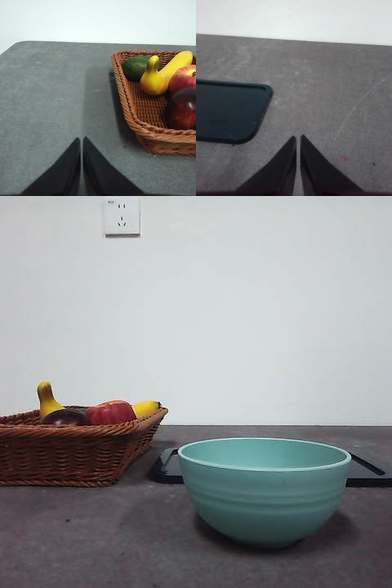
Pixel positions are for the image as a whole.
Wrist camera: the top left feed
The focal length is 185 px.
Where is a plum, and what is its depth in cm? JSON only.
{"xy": [187, 108], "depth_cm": 25.0}
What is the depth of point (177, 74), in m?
0.327
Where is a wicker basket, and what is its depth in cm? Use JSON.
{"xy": [132, 118], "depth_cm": 23.4}
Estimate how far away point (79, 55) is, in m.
0.590
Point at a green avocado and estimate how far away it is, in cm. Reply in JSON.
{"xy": [137, 67], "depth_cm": 40.2}
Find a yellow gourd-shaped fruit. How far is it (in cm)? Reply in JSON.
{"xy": [154, 79], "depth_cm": 31.8}
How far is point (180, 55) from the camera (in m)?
0.400
